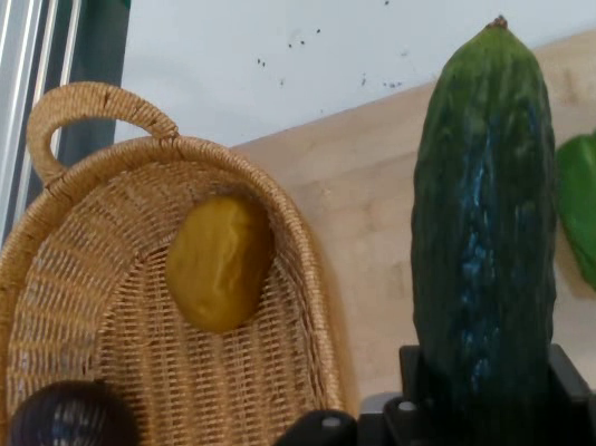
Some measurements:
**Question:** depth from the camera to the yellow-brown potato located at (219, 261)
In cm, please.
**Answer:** 42.9

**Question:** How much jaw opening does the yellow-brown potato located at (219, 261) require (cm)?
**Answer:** 6.4

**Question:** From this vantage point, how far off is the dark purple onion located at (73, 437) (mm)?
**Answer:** 428

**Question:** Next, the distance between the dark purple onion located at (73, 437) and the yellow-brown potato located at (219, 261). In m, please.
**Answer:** 0.143

